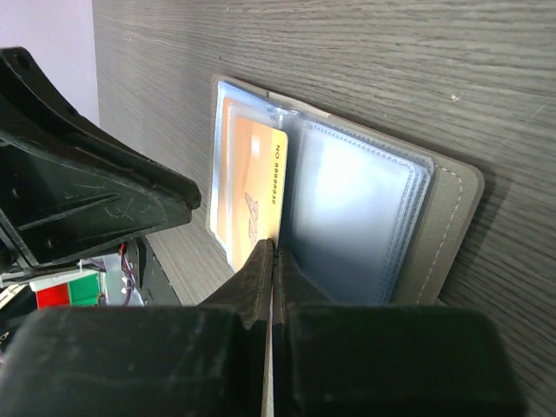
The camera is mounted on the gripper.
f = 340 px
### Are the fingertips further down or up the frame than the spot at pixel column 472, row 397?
up

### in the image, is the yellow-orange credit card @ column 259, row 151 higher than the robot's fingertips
yep

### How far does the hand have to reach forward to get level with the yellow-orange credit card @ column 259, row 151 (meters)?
0.034

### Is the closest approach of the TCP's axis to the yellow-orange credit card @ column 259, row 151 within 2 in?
yep

